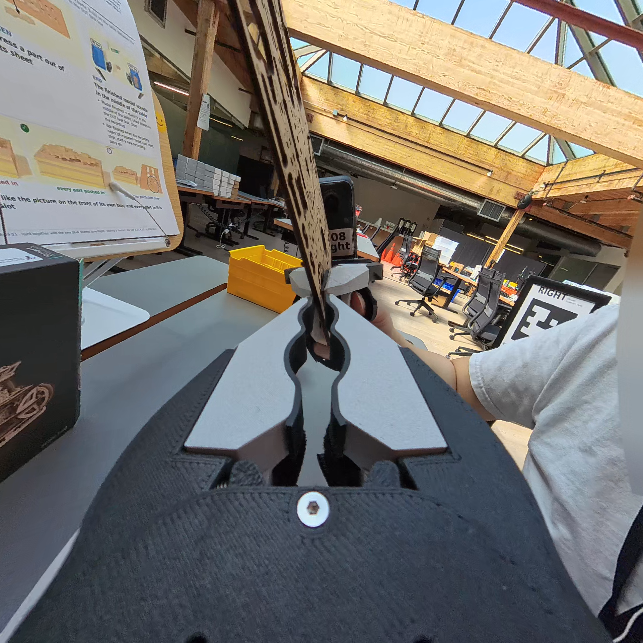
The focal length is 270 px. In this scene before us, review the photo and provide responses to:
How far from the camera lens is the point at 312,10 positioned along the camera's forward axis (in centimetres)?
339.8

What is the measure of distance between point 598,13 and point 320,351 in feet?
23.163

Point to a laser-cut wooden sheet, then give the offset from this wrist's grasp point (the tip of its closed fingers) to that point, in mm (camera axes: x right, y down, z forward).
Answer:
(288, 149), offset (-14, -63, -31)

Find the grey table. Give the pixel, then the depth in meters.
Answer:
(167, 348), 0.408 meters

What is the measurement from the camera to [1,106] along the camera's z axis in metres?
0.228

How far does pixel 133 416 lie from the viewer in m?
0.291

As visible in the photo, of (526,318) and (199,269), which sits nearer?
(199,269)

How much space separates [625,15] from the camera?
3.829 metres

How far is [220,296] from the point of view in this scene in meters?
0.632

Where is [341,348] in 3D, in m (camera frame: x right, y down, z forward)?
(0.007, 0.010, 0.098)

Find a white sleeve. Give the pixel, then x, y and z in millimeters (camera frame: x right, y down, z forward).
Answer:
[543, 365], at (284, 56, 346)

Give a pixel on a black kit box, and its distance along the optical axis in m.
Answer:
(34, 348), 0.190 m

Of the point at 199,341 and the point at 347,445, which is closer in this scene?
the point at 347,445

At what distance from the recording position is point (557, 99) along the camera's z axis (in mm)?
3457

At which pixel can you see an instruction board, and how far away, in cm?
(80, 122), 29.0 cm

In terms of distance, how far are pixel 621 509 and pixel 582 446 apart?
5.5 cm

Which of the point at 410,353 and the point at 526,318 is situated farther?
the point at 526,318

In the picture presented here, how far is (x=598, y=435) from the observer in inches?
10.84

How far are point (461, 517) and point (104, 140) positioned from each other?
0.461 metres

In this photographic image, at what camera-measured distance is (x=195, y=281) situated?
2.173 feet

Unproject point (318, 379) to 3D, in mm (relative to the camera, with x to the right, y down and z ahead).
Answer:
(-5, 101, 471)

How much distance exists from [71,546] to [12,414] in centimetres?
10.1

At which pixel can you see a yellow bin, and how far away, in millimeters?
(259, 276), 628 millimeters
